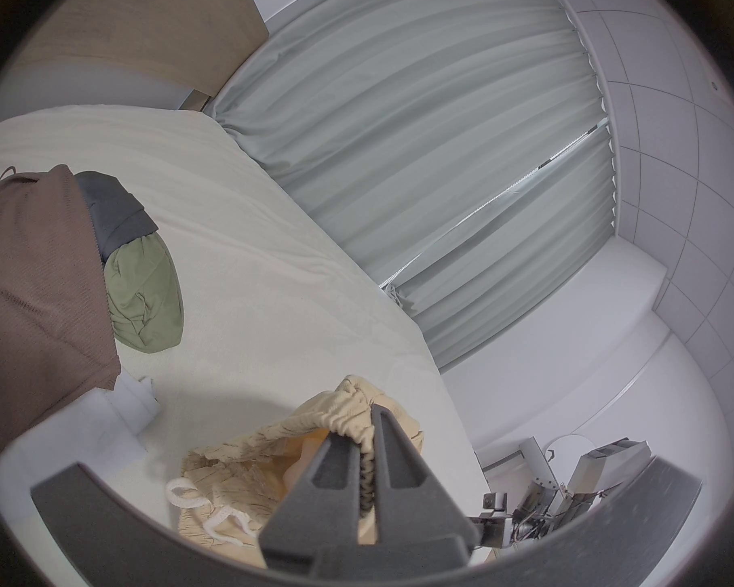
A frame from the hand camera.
Looking at pixel <343, 261> and pixel <208, 296>, what sits nearer the lens is pixel <208, 296>.
Between pixel <212, 195> and pixel <433, 402>, the object deeper in the scene is pixel <433, 402>.
Pixel <394, 236> sits deeper in the scene than pixel <306, 210>, by 17cm.
Looking through the camera, pixel <212, 298> is about 27cm away.
The 3D distance between pixel <343, 261> and pixel <208, 296> comes to 81cm.
